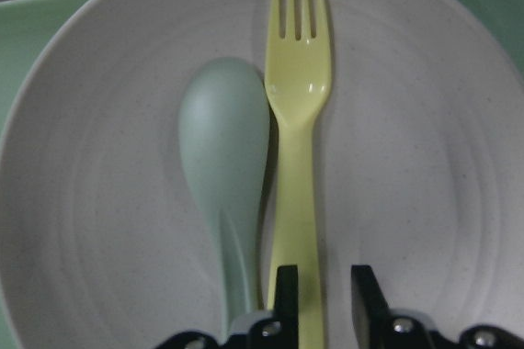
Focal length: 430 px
From the fingertips, the distance to the pale-yellow fork at (x=298, y=147) comes to 56 millimetres.
The off-white plate at (x=437, y=194) is positioned to the gripper's right.
Lining up the fingers on the grey-green spoon at (x=224, y=138) means moving them 37 millimetres left and 58 millimetres up.
